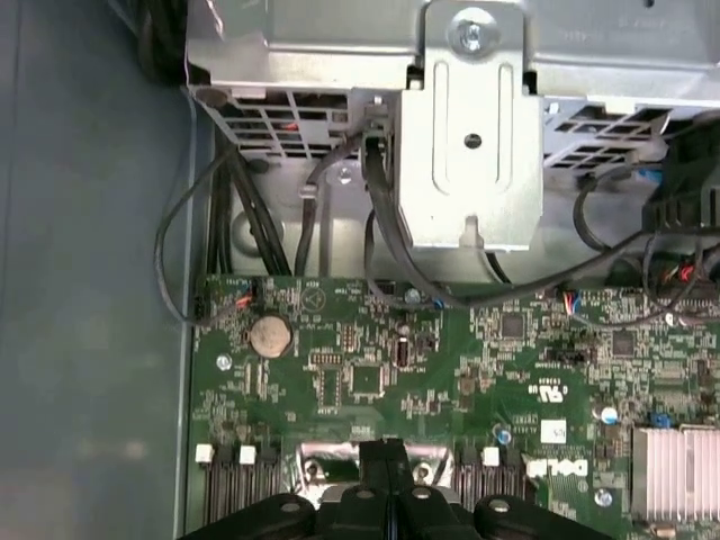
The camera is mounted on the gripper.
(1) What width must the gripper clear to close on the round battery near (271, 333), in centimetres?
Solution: 2.1 cm
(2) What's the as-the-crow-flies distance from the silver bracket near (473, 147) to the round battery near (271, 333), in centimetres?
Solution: 12.9 cm
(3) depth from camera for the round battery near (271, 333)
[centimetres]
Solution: 22.0 cm
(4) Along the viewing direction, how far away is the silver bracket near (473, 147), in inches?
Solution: 5.9 in
